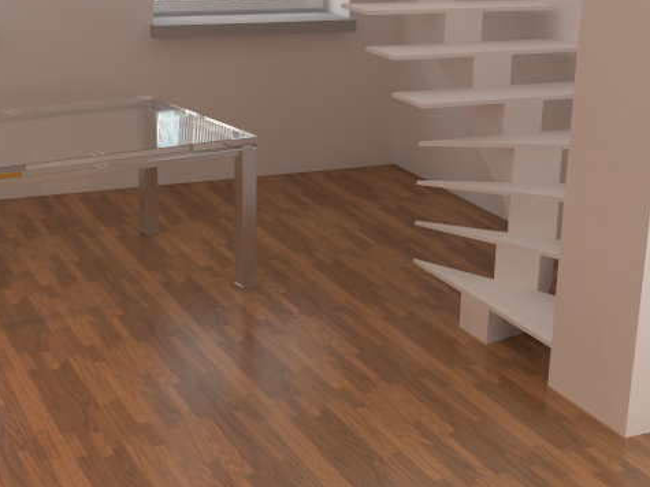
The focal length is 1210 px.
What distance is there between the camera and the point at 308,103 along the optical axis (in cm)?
790

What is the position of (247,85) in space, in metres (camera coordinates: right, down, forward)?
(-0.49, -1.00, 7.69)

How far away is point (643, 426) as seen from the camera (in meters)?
4.48

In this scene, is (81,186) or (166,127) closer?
(166,127)

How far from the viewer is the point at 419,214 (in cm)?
717

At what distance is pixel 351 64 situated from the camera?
795 cm

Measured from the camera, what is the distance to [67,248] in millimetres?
6403

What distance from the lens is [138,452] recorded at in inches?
168

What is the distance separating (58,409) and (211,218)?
2544mm

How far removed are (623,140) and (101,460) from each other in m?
2.14

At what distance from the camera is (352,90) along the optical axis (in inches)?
315

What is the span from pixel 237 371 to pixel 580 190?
156 centimetres

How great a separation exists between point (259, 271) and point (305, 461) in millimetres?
2010

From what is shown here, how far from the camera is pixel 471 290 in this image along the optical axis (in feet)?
17.7

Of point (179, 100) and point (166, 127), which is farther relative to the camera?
point (179, 100)

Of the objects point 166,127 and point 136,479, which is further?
point 166,127

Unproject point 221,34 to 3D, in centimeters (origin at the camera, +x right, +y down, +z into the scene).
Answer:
(-63, -127, 743)

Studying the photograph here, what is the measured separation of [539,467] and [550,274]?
59.0 inches

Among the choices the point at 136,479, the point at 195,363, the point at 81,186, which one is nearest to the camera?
the point at 136,479

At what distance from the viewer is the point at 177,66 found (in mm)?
7458

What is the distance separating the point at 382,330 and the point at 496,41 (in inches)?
71.7

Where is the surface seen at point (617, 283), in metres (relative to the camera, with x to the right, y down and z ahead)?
(1.07, 0.15, 4.39)

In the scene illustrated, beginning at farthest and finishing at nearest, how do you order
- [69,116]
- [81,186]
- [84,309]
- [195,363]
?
[81,186] → [69,116] → [84,309] → [195,363]
